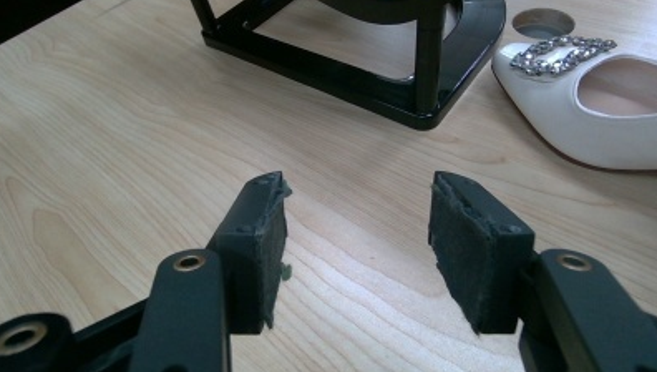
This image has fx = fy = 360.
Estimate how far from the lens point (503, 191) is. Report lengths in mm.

224

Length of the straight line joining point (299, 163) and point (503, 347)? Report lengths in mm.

168

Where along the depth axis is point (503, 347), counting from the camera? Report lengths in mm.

175

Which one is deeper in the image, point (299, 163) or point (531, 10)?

point (531, 10)

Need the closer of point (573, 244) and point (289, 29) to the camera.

point (573, 244)

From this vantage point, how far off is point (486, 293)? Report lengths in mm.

74

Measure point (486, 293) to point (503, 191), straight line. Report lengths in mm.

169

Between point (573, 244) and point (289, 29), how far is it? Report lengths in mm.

315

